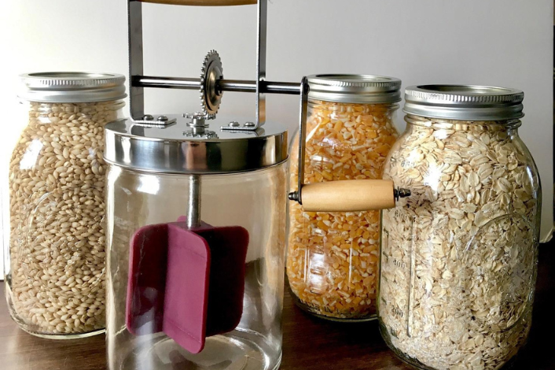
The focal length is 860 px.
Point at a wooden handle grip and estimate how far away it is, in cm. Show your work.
Location: (348, 195)
Edges: (302, 197), (392, 194)
Size in pixels = sqrt((392 - 302)^2 + (197 - 194)^2) = 90 px
True size: about 7.0 cm
Distance from the camera = focal length * true size / size in pixels = 860 * 7.0 / 90 = 66.9 cm
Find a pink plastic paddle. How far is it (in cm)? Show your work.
Location: (185, 282)
Edges: (137, 334), (237, 227)
Size in pixels = sqrt((237 - 137)^2 + (334 - 227)^2) = 146 px
True size: about 11.4 cm
Distance from the camera = focal length * true size / size in pixels = 860 * 11.4 / 146 = 67.2 cm
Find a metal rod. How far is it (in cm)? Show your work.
Location: (221, 85)
Edges: (131, 80), (299, 88)
Size in pixels = sqrt((299 - 131)^2 + (88 - 80)^2) = 168 px
True size: about 13.6 cm
Distance from the camera = focal length * true size / size in pixels = 860 * 13.6 / 168 = 69.6 cm
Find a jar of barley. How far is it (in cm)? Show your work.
Location: (59, 205)
Edges: (52, 337), (68, 72)
Size in pixels = sqrt((68 - 52)^2 + (337 - 72)^2) = 265 px
True size: about 21.9 cm
Distance from the camera = focal length * true size / size in pixels = 860 * 21.9 / 265 = 71.1 cm
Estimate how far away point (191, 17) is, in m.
0.842
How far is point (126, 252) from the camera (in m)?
0.684
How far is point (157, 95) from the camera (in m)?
0.850
